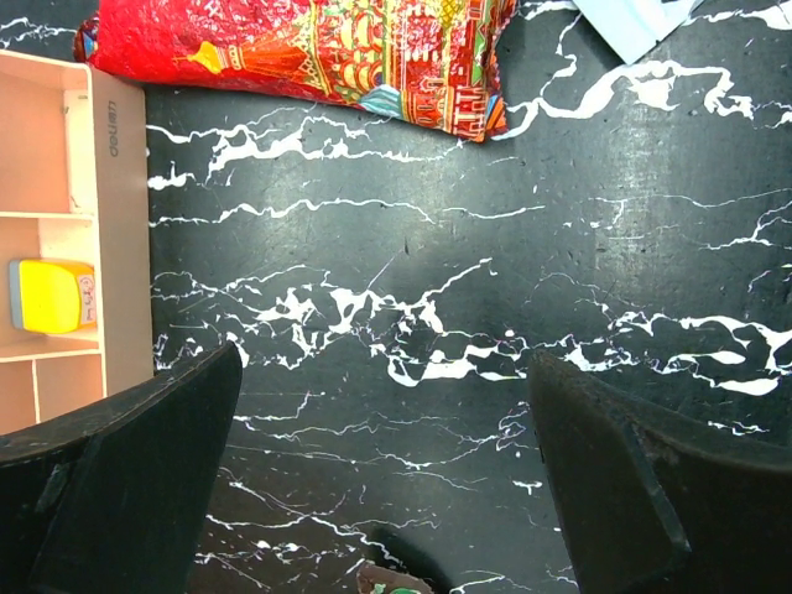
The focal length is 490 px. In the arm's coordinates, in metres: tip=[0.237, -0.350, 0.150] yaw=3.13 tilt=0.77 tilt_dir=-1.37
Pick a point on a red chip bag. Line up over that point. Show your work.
Red chip bag: at (413, 61)
Where the gripper would land: (433, 305)
Gap right in the picture ≈ -0.006 m
Gap up in the picture ≈ 0.121 m
Picture right, in the arm's axes = (cos(yaw), sin(yaw)) = (cos(3.13), sin(3.13)) = (-1.000, 0.012)
Picture up, in the arm's axes = (-sin(yaw), cos(yaw)) = (-0.012, -1.000)
Move = gap right × picture right + gap up × picture up = -0.006 × (-1.000, 0.012) + 0.121 × (-0.012, -1.000) = (0.005, -0.121) m
Goal = tip + move = (0.237, -0.350) + (0.005, -0.121) = (0.242, -0.471) m
Length of the move = √(0.005² + (-0.121)²) = 0.121 m
Lined up already (within 0.02 m)? 0.121 ≥ 0.02, so no
